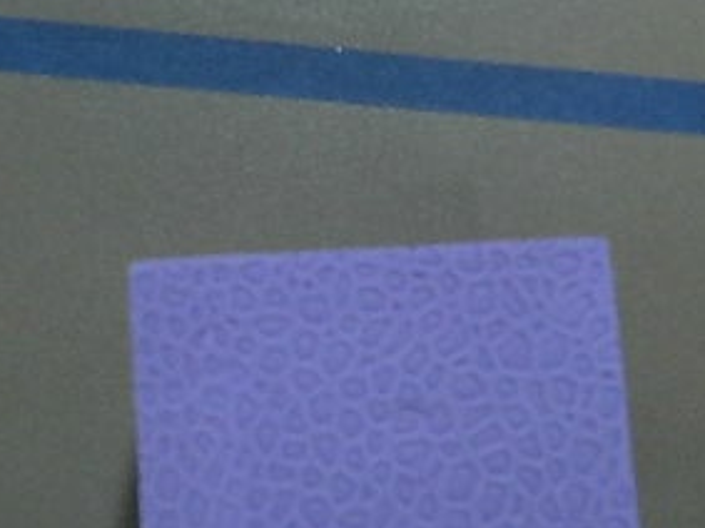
What's the depth to the spot at column 571, row 38 in centimeters? Roughly is fine. Format: JSON
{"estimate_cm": 22}
Calculate the distance from the spot at column 422, row 315 to the spot at column 173, row 100. [centimeters] Roughly is fine. Format: JSON
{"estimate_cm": 8}
How much more remote from the camera is the spot at column 173, row 100 than the spot at column 325, row 367 in centimeters? Roughly is fine. Format: JSON
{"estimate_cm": 7}
The spot at column 133, row 225 — depth in centimeters? Roughly is fine. Format: JSON
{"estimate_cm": 20}
